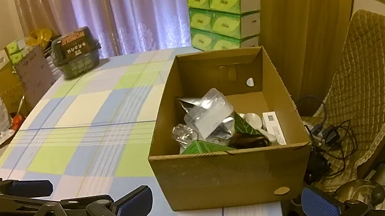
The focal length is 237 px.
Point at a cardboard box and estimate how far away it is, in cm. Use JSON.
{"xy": [225, 174], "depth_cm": 31.4}
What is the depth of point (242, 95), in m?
0.615
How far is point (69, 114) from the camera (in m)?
0.624
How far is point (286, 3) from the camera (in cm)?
78.9
